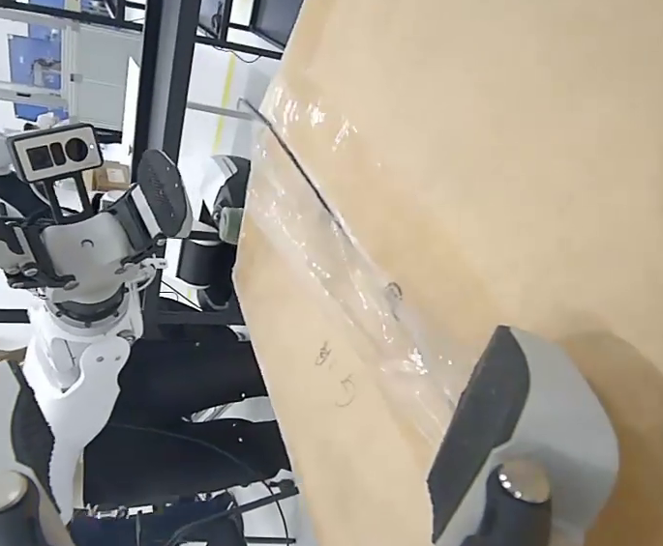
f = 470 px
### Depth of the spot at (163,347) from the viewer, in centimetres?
That's 92.7 cm.

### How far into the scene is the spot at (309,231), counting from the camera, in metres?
0.237 m.

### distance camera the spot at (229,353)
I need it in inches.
I'd estimate 39.2 in.

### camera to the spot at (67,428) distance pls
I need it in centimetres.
Somewhere near 44.9 cm.

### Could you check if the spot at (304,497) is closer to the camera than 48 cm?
Yep

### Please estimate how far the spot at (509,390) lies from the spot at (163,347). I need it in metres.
roughly 0.936 m

